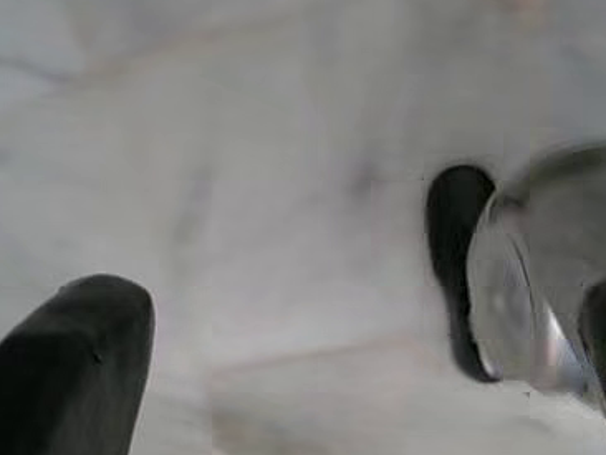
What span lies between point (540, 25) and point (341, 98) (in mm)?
180

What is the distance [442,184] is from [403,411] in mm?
218

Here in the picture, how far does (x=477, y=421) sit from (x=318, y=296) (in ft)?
0.62

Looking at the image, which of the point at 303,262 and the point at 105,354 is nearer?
the point at 105,354

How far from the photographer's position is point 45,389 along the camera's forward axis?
0.222 feet

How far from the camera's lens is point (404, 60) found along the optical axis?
60.1 cm

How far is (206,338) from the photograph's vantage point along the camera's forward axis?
2.182 feet

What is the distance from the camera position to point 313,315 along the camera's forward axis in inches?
25.30

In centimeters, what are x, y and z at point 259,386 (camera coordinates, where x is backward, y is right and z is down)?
(-66.1, -4.2, 15.6)

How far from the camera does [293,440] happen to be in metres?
0.66

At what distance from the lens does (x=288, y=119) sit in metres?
0.62

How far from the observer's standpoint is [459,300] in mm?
614

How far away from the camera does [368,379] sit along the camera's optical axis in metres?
0.64

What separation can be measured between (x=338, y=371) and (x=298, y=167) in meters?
0.20

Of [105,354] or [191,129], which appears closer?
[105,354]

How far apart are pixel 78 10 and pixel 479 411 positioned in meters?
0.53

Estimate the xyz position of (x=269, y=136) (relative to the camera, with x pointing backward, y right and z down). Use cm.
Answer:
(-62.9, -3.0, -8.3)

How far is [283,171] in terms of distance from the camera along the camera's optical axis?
0.63m

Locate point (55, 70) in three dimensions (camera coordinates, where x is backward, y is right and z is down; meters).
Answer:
(-0.670, -0.238, -0.151)

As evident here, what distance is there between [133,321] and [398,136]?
1.761 feet

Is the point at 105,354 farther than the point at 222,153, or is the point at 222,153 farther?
the point at 222,153
